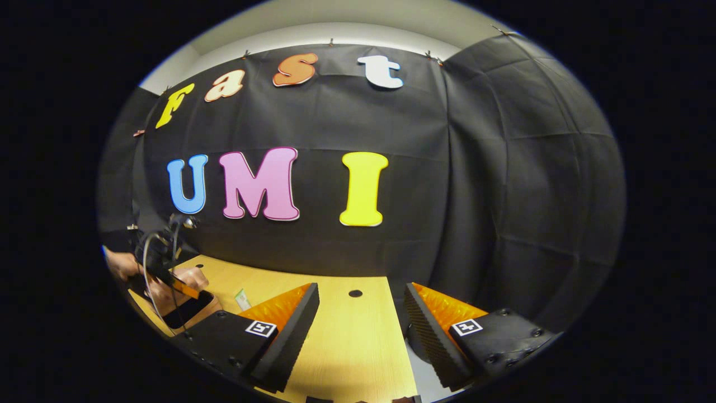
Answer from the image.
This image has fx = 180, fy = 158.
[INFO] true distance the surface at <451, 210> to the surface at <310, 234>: 585mm.
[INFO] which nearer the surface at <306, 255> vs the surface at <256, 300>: The surface at <256, 300>.
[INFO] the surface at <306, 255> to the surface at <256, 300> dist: 317mm.
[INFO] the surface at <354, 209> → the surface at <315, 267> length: 349mm.
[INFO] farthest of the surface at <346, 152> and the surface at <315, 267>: The surface at <315, 267>.
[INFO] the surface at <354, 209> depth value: 666mm.
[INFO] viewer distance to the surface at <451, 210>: 677mm.
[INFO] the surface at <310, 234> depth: 677mm.
